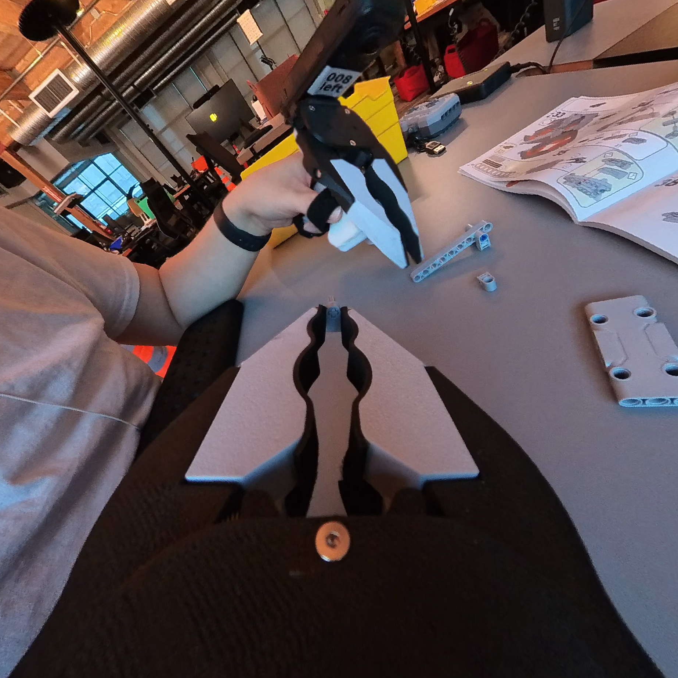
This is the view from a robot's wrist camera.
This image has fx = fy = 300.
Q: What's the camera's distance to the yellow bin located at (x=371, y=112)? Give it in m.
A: 0.404 meters
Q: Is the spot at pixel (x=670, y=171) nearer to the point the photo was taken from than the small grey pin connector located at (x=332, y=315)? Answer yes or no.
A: no
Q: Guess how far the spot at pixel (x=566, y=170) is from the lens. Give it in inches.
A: 8.2 inches
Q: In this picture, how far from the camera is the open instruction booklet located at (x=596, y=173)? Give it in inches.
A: 7.8 inches
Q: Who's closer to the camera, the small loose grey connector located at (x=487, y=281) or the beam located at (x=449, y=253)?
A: the small loose grey connector
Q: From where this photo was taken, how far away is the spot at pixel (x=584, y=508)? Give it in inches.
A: 4.5 inches
